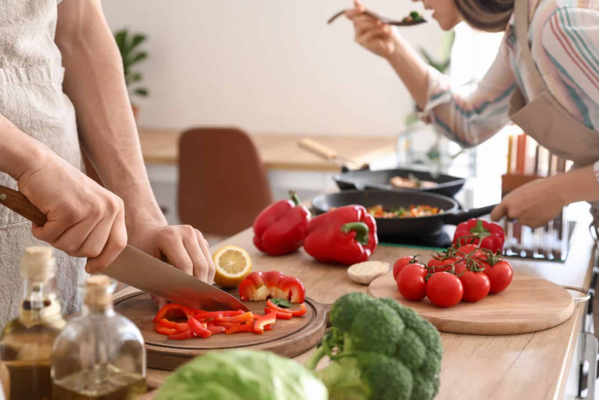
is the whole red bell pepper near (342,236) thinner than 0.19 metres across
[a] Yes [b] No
a
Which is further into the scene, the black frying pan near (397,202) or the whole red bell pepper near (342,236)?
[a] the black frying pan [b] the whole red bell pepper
a
